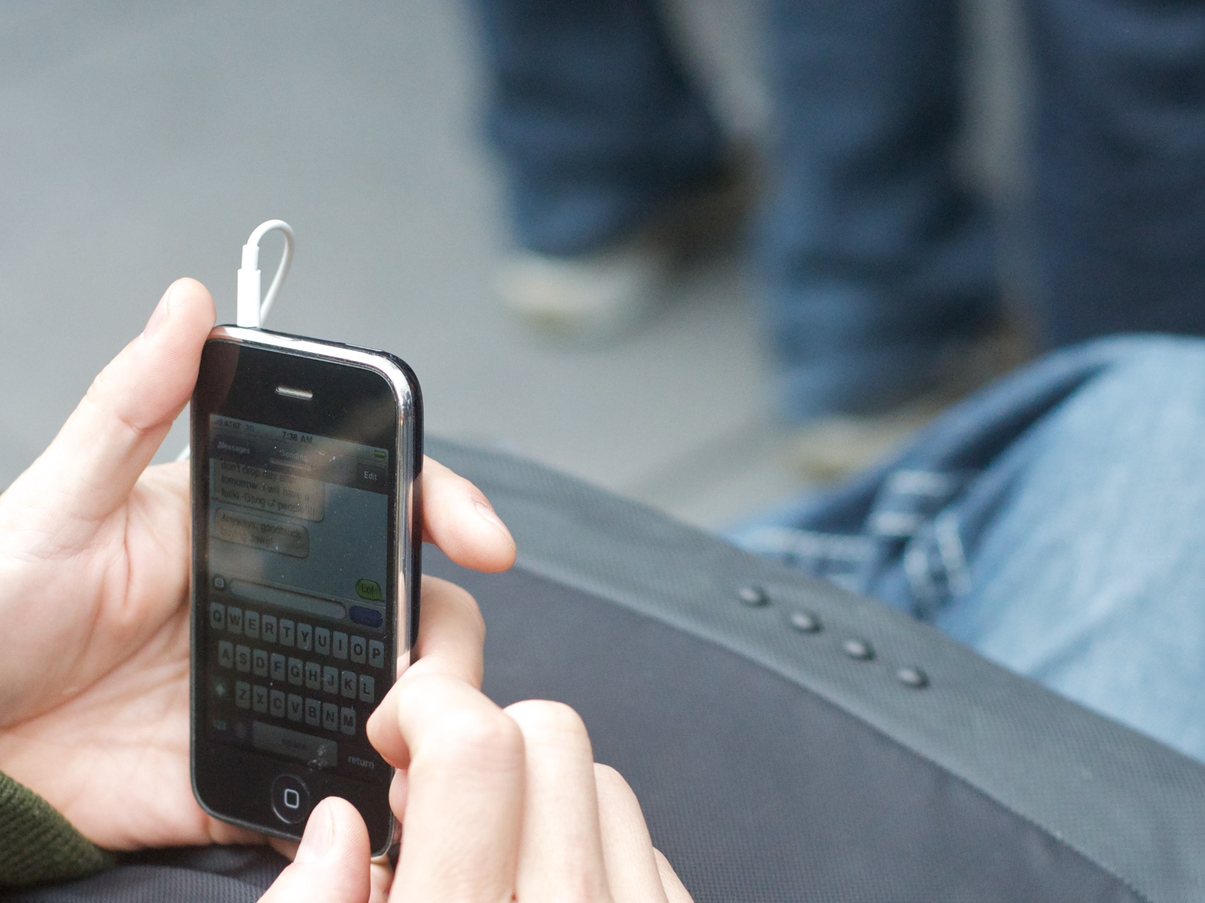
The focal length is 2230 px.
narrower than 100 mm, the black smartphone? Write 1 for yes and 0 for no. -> 1
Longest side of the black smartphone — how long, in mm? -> Approx. 113 mm
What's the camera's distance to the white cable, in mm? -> Approx. 507 mm
